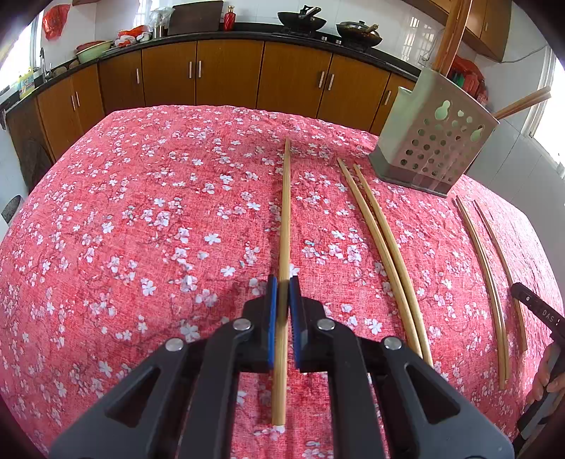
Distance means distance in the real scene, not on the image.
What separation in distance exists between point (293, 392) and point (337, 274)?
8.1 centimetres

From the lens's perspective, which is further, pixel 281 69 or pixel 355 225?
pixel 281 69

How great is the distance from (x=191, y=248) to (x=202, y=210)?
0.113 ft

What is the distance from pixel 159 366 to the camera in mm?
52

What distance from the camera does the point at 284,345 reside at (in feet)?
0.345

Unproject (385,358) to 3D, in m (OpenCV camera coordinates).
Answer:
(0.036, 0.044, 0.059)

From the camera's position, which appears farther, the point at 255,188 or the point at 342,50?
the point at 342,50

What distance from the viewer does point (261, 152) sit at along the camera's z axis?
0.219 m

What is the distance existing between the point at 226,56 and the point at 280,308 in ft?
4.239

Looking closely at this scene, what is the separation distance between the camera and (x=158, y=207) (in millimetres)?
151

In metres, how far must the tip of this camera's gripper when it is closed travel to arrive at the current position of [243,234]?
0.045

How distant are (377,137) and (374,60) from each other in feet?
3.512

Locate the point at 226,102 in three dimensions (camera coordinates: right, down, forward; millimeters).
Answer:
(-336, -771, 1119)

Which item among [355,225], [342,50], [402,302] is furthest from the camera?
[342,50]

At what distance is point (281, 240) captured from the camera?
148 millimetres

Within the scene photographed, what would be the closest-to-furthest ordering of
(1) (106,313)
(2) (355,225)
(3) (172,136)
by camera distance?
(1) (106,313) < (2) (355,225) < (3) (172,136)

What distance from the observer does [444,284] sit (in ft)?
0.490

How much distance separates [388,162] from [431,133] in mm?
62

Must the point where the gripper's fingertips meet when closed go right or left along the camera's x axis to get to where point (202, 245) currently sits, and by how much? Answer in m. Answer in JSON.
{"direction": "left", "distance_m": 0.053}

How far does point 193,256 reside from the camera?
0.132 metres

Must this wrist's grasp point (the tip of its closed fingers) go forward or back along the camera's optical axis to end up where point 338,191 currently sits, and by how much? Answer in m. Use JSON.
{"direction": "forward", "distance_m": 0.068}

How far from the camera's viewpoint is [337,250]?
15.4cm

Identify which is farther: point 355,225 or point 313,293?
point 355,225

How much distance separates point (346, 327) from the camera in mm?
75

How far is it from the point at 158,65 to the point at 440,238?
1491 mm

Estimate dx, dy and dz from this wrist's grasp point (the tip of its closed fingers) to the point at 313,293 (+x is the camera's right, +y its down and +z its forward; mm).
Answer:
(20, 4, 1)

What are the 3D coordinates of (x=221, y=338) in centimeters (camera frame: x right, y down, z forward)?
(-2.1, 3.8, 6.9)
